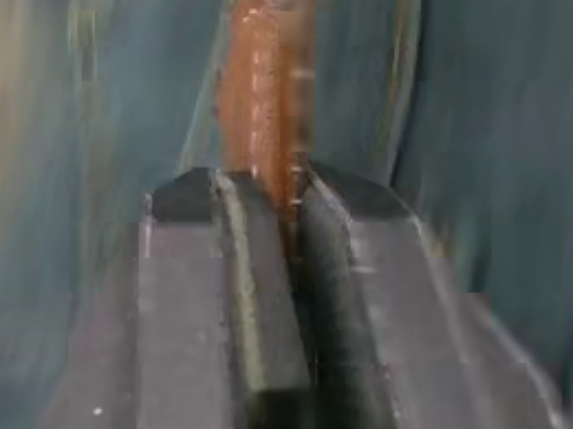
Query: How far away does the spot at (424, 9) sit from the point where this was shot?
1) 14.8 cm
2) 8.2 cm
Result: 1
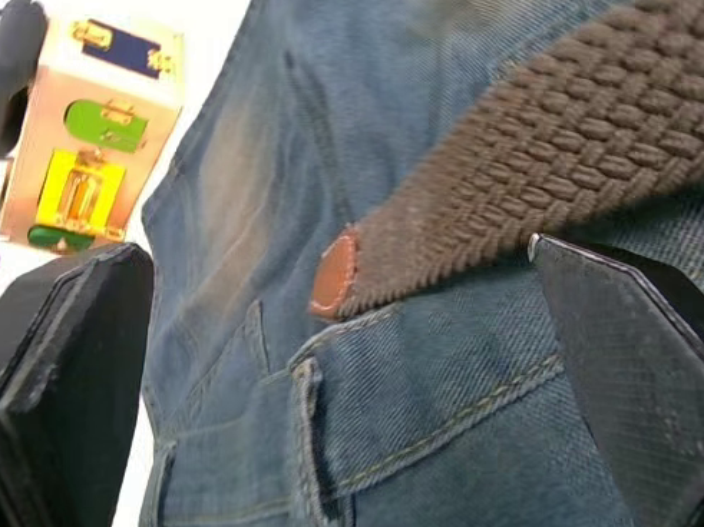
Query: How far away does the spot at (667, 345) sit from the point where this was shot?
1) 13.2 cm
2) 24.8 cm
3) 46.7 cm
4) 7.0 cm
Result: 4
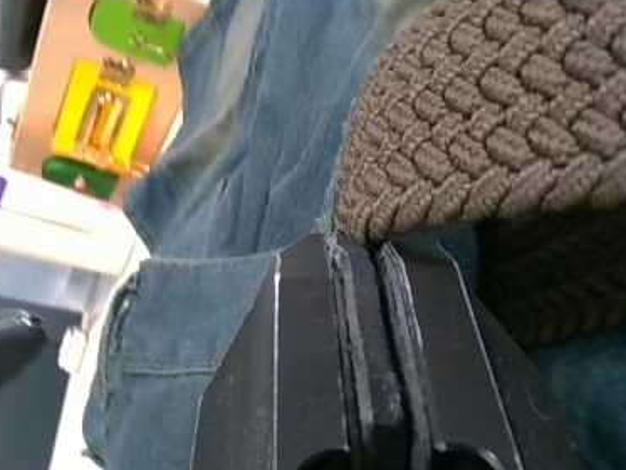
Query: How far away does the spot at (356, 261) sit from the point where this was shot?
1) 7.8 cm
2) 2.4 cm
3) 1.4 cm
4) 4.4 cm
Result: 1
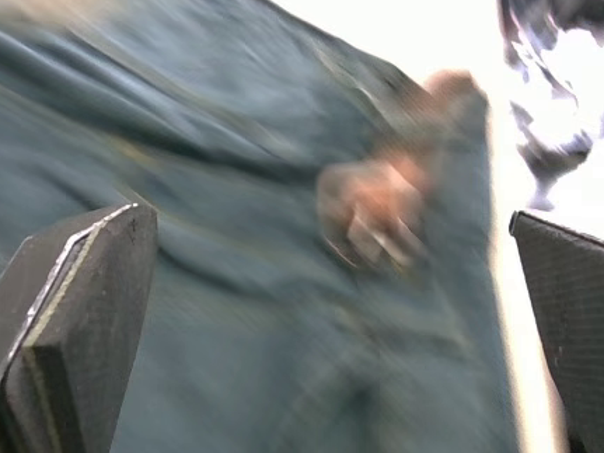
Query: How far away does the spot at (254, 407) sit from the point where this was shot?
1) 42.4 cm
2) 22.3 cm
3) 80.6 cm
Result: 2
